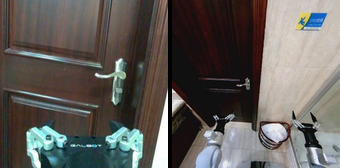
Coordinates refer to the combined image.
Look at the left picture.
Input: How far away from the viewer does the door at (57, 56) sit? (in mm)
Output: 501 mm.
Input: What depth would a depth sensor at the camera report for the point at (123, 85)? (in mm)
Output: 493 mm.
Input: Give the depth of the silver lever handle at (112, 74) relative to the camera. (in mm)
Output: 455 mm.
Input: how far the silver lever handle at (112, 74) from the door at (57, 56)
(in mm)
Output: 241 mm.
